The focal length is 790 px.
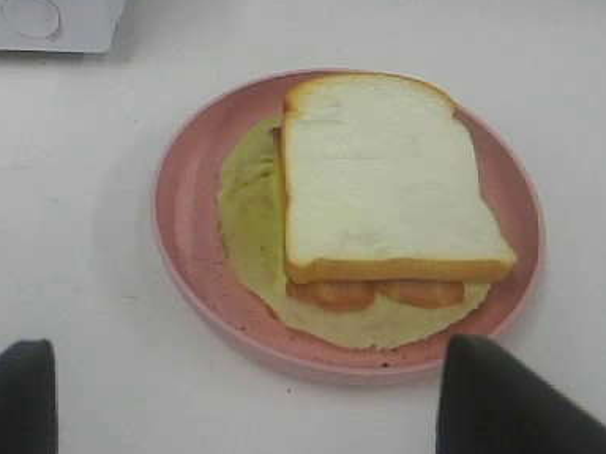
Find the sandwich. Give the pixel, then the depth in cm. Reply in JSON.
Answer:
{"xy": [384, 183], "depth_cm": 40.4}

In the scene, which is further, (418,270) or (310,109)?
(310,109)

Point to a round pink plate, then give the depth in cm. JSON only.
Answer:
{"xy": [191, 166], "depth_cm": 45.7}

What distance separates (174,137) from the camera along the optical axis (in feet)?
1.455

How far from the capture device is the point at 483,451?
0.106 m

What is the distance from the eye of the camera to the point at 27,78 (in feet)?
1.675

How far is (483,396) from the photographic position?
0.105 meters

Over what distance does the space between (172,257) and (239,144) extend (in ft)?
0.295

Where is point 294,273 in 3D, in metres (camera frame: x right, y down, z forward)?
(-0.004, 0.022, 0.375)

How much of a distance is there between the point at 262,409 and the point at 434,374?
87mm

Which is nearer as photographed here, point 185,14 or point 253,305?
point 253,305

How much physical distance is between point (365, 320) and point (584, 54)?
291 mm

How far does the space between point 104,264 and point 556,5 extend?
1.268ft

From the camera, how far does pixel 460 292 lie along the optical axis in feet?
1.292

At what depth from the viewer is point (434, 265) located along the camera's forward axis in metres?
0.381

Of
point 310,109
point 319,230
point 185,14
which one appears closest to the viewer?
point 319,230

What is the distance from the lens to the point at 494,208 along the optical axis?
45.4 centimetres

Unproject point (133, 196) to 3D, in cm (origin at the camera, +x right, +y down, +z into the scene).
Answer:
(-9.9, -1.8, 45.6)

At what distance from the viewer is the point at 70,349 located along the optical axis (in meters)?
0.395
